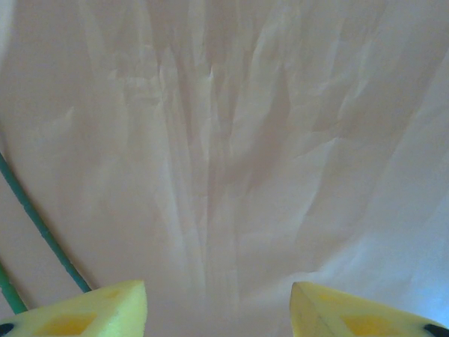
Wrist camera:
<question>How far the fingers are from the paper near (222, 153)?
a: 2.9 centimeters b: 11.9 centimeters c: 5.8 centimeters d: 1.4 centimeters</question>
<answer>c</answer>
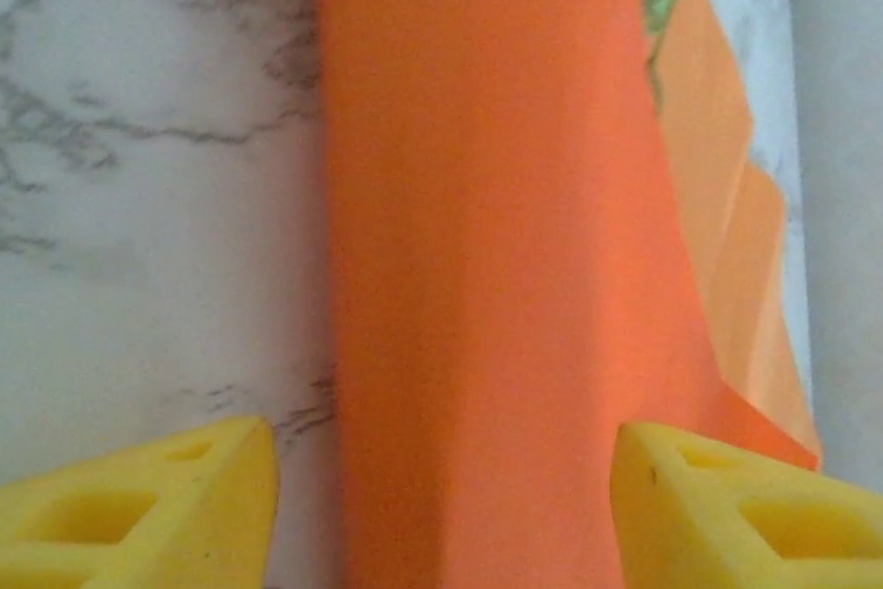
<question>How far the fingers are from the marble near (107, 218)?
a: 5.6 centimeters b: 3.8 centimeters</question>
<answer>a</answer>
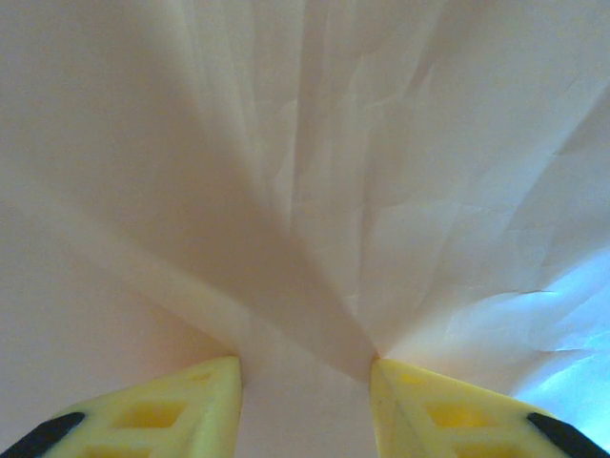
<question>How far the fingers are from the paper near (335, 183)?
a: 5.1 centimeters b: 2.4 centimeters c: 11.0 centimeters d: 23.6 centimeters</question>
<answer>a</answer>
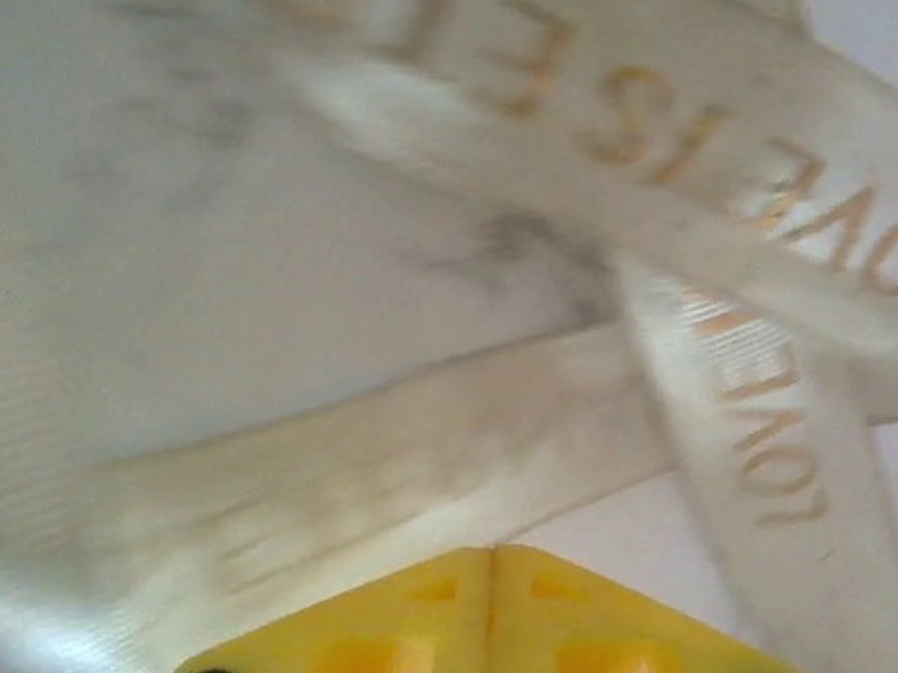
<question>How far the fingers are from the narrow cream-white translucent ribbon near (483, 17)?
a: 3.7 centimeters b: 10.9 centimeters c: 6.3 centimeters d: 18.9 centimeters</question>
<answer>c</answer>
